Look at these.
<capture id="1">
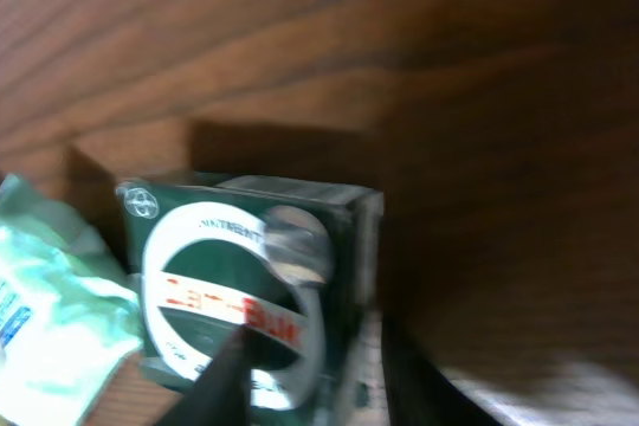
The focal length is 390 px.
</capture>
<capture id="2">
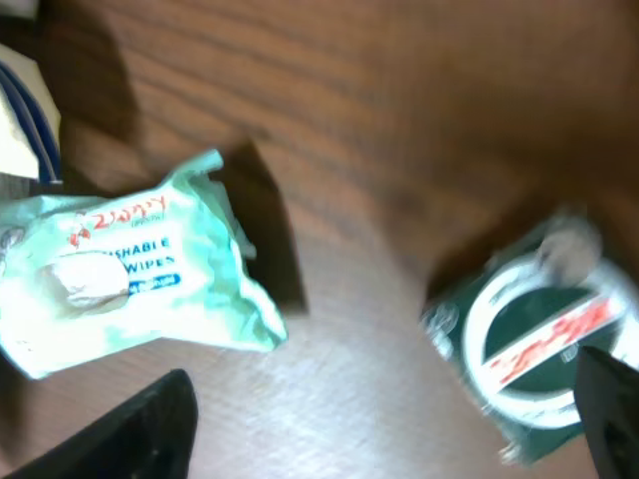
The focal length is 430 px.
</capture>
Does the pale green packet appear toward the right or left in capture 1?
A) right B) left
B

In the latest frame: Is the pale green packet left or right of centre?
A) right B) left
B

